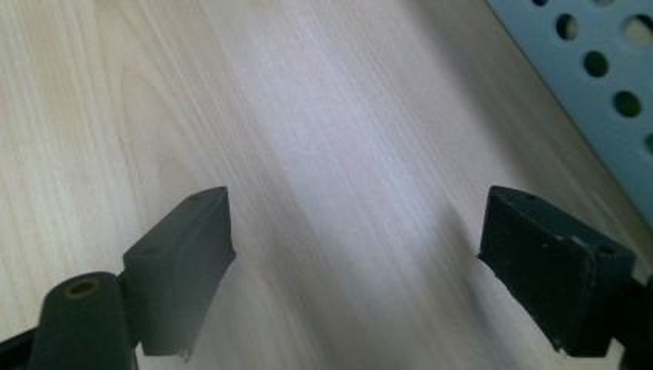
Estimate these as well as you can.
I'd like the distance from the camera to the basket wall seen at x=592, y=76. 10.6 centimetres
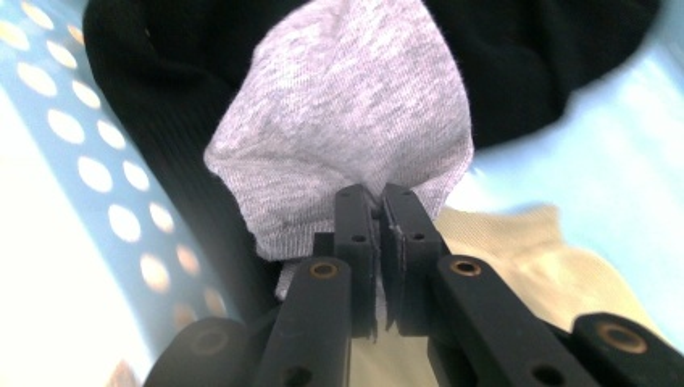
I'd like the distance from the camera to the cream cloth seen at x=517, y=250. 14.0 centimetres
